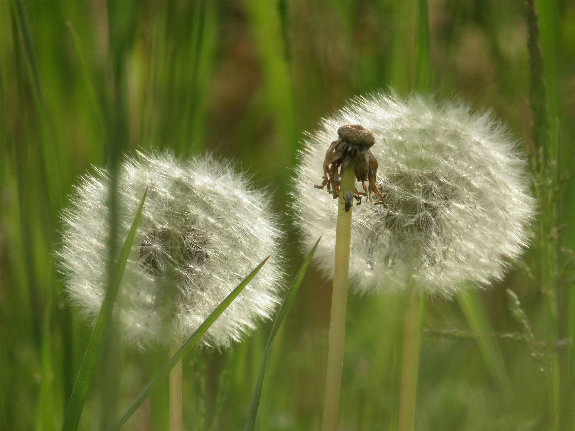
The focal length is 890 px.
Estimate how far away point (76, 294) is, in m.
0.176
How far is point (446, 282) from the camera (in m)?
0.179
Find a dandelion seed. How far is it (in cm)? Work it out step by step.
Location: (422, 197)
Edge pixels: (294, 186), (532, 205)
Size in pixels = √((532 - 294)² + (205 - 186)²) = 239 px
Actual size ≈ 5.0 cm
Distance = focal length · actual size / size in pixels = 890 · 5.0 / 239 = 18.6 cm
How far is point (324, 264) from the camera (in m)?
0.190
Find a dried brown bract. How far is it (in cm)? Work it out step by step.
Location: (342, 157)
Edge pixels: (349, 124), (358, 204)
Size in pixels = √((358 - 349)² + (204 - 124)²) = 81 px
Actual size ≈ 1.4 cm
Distance = focal length · actual size / size in pixels = 890 · 1.4 / 81 = 15.4 cm
